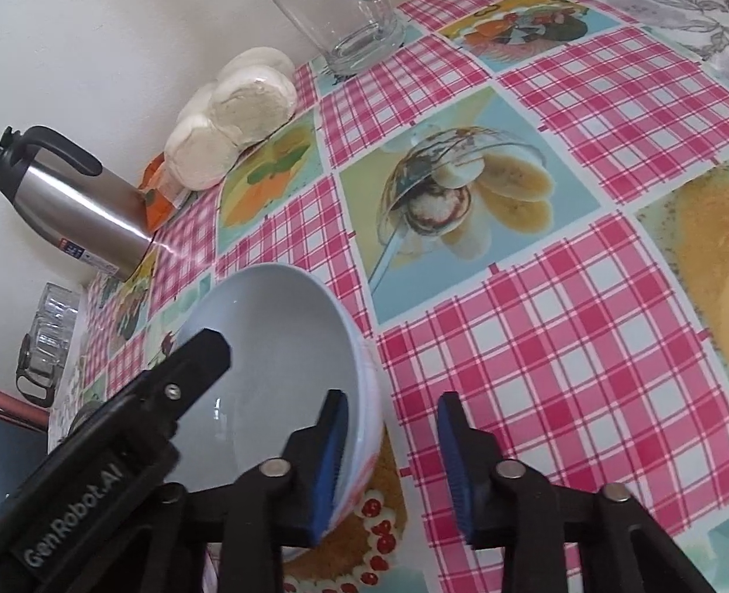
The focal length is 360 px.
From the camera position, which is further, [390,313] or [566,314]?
[390,313]

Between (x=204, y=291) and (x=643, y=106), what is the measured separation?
325 millimetres

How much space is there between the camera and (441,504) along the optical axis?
0.389 feet

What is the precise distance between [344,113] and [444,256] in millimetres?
168

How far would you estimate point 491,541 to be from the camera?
6.1 centimetres

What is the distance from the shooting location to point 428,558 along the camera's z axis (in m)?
0.11

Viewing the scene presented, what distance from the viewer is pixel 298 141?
27.6 cm

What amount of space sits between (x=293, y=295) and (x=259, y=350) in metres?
0.04

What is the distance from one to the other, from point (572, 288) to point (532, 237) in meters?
0.03

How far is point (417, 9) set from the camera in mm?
292

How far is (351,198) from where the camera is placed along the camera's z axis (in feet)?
0.69

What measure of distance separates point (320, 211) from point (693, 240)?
0.671 feet

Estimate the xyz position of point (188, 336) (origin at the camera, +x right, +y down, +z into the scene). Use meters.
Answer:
(-0.084, 0.018, 0.156)

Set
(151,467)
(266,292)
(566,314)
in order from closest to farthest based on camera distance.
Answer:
(151,467), (566,314), (266,292)

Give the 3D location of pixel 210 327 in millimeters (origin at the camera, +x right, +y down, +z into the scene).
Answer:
(-72, 14, 157)

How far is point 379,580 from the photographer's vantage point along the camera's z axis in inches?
4.56

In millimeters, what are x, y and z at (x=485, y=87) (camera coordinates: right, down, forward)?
(73, -131, 188)

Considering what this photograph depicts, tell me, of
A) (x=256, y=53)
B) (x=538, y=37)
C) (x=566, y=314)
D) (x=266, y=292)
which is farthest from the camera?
(x=256, y=53)

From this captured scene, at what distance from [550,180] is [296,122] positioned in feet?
0.79

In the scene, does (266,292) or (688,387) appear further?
(266,292)

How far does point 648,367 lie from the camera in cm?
9.5

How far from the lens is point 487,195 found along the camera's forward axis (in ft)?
0.52

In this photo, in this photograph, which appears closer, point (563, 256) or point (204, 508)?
point (204, 508)
